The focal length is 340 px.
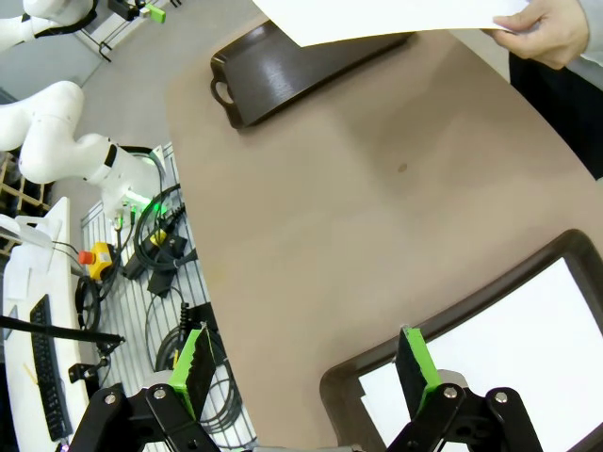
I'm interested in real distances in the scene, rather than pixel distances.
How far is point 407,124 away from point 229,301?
0.39 metres

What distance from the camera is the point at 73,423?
66.9cm

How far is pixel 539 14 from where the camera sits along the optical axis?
0.23 metres

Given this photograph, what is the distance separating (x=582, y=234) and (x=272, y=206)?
449 mm

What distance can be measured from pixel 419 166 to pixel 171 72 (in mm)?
2663

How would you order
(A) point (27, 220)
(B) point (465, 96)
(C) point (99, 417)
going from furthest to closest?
(A) point (27, 220) > (B) point (465, 96) > (C) point (99, 417)

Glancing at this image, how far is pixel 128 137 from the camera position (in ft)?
7.75

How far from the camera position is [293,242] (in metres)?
0.50

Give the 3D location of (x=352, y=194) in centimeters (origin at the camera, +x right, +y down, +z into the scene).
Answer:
(7.1, -6.0, 48.6)

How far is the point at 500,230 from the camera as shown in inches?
15.33

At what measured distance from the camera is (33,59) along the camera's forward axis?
2.73 meters

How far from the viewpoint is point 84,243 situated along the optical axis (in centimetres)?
94.1

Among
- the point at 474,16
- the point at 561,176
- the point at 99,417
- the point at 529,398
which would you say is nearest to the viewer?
the point at 99,417

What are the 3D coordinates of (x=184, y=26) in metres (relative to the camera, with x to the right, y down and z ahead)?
(-1.149, -2.016, 2.708)

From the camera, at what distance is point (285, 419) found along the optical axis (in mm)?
416

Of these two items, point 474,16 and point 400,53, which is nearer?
point 474,16

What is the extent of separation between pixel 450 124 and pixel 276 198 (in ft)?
0.97

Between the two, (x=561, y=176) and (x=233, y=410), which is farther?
(x=233, y=410)

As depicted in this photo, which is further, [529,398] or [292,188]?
[292,188]

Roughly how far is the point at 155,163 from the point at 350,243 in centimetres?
66.7

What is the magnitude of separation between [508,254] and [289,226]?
12.28 inches

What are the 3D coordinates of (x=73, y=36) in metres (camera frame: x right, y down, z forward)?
(-2.800, -2.426, 2.921)

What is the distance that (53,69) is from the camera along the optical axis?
9.861 feet
